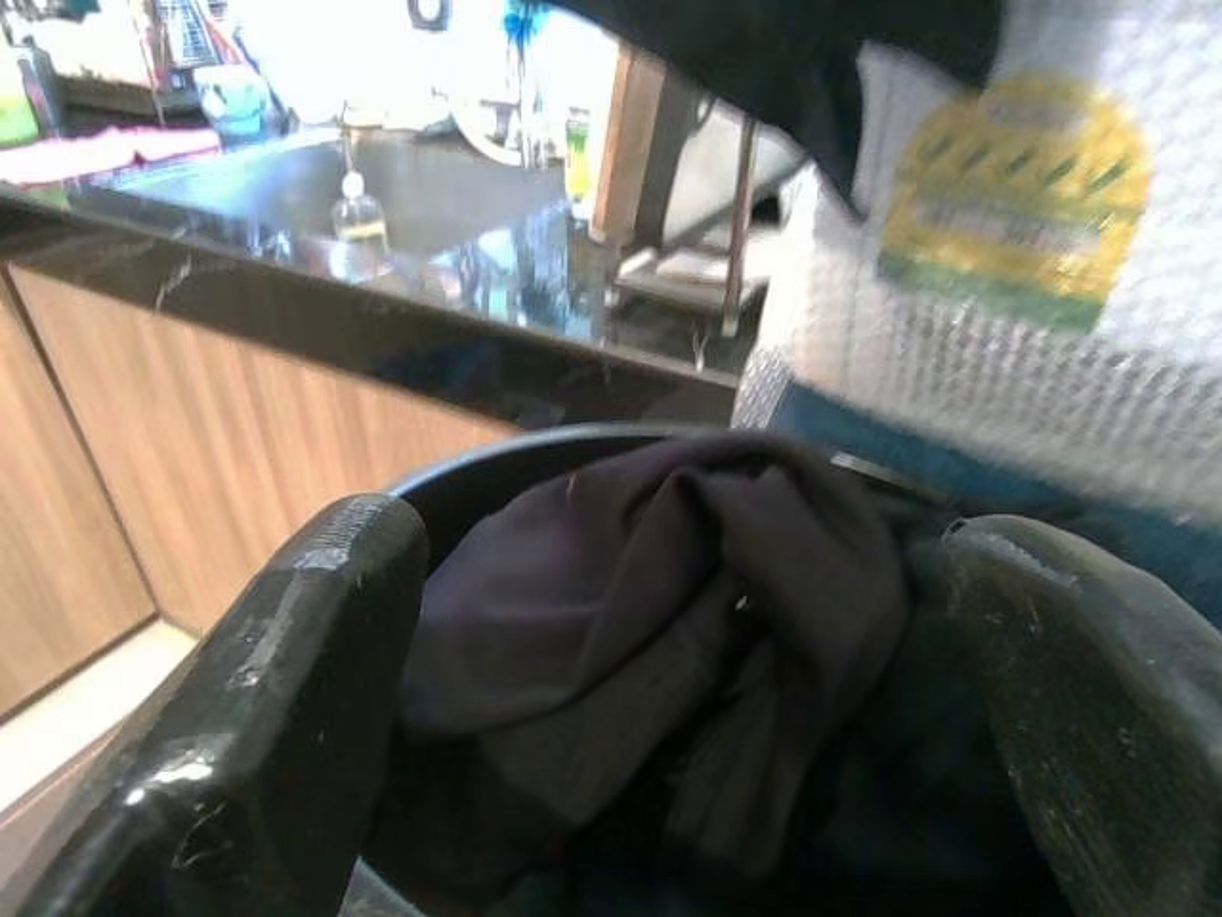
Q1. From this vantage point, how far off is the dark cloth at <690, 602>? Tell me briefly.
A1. Roughly 25 cm.

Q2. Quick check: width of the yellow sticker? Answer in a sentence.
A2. I'd say 8 cm.

